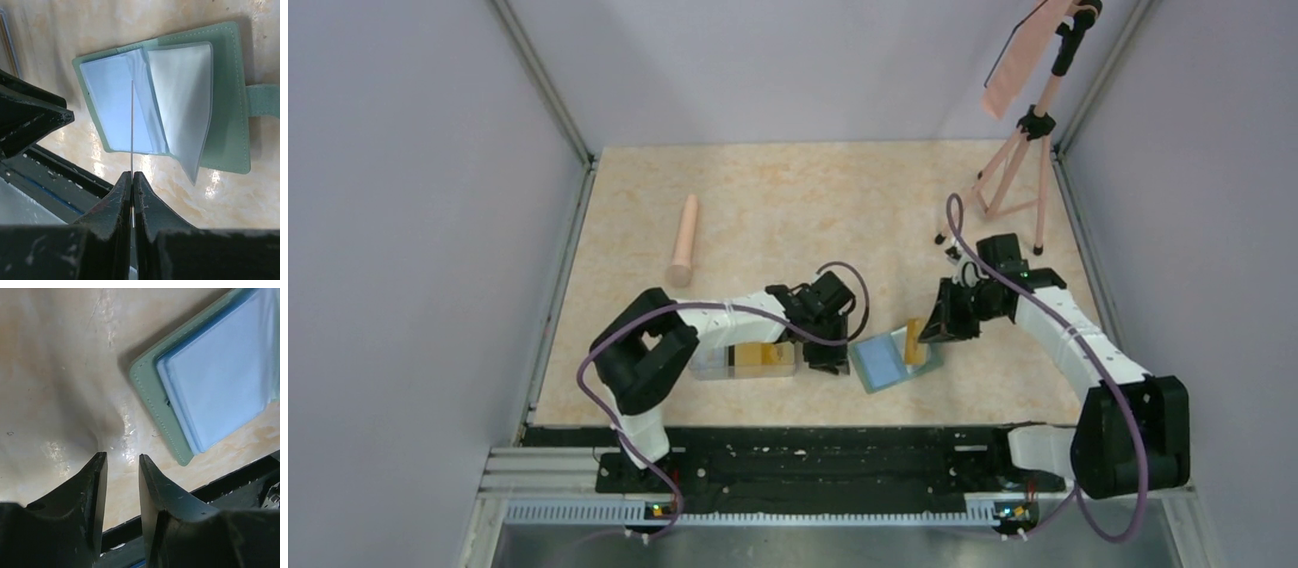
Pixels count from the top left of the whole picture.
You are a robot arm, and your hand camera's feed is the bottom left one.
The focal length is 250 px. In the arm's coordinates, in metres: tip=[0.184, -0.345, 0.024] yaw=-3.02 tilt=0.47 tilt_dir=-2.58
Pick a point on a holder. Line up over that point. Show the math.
Holder: at (161, 398)
Where the gripper would land: (113, 449)
Error right in the image ≈ 0.028 m
Error up in the image ≈ 0.032 m
Image right, in the arm's axes = (cos(yaw), sin(yaw)) = (cos(-3.02), sin(-3.02)) = (-0.993, -0.121)
Image up, in the arm's axes = (-sin(yaw), cos(yaw)) = (0.121, -0.993)
Move = error right × image right + error up × image up = 0.028 × (-0.993, -0.121) + 0.032 × (0.121, -0.993) = (-0.024, -0.035) m
New position = tip + move = (0.184, -0.345) + (-0.024, -0.035) = (0.160, -0.380) m
Distance to move = √((-0.024)² + (-0.035)²) = 0.042 m
Lined up before the move (within 0.02 m)? 0.042 ≥ 0.02, so no
